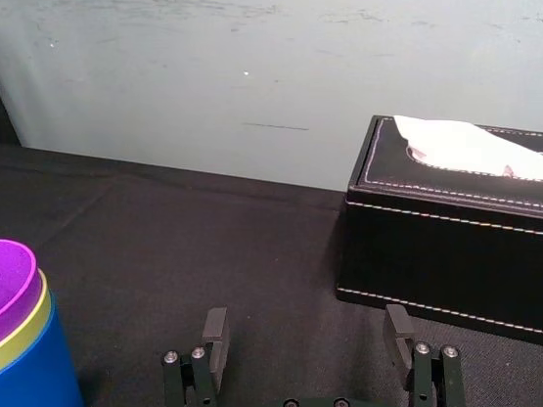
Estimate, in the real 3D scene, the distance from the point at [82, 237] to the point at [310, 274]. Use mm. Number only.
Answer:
207
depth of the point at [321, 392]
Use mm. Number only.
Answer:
220
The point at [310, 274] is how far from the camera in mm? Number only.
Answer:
302
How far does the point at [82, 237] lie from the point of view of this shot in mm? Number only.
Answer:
348
